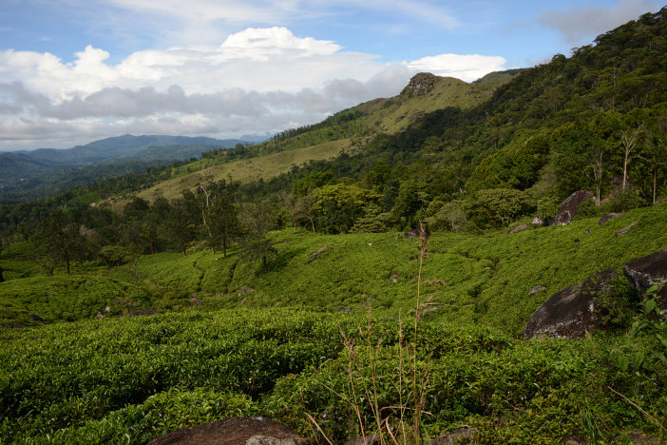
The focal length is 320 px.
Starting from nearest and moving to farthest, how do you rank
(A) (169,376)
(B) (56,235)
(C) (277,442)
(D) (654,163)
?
(C) (277,442), (A) (169,376), (D) (654,163), (B) (56,235)

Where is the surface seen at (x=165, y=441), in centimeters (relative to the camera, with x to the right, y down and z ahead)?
(-270, 353, 508)

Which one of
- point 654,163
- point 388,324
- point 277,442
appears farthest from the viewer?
point 654,163

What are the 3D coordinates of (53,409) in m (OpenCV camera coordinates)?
(-6.27, 4.18, 7.07)

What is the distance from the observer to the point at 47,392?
8.10 meters

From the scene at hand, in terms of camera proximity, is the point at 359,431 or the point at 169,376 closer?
the point at 359,431

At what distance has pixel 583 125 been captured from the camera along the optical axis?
60781mm

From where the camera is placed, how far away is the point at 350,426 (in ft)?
17.3

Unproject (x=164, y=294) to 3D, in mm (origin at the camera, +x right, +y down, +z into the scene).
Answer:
(-20673, 8793, 38656)

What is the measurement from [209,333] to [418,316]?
36.3 feet

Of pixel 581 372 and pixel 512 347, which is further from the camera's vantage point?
pixel 512 347

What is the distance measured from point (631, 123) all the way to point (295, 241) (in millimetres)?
61362

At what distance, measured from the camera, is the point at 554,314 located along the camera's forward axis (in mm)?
12594

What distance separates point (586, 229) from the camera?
78.9 feet

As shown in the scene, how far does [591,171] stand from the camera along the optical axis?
1633 inches

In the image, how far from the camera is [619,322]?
10641 mm

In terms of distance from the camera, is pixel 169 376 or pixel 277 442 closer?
pixel 277 442

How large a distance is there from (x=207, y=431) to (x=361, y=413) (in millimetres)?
2747

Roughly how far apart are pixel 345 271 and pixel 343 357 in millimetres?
24708

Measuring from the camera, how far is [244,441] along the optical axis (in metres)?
4.84

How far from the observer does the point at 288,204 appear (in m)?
67.2

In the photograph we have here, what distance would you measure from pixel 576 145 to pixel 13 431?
217 feet

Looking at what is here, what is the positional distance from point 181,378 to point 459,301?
17375mm
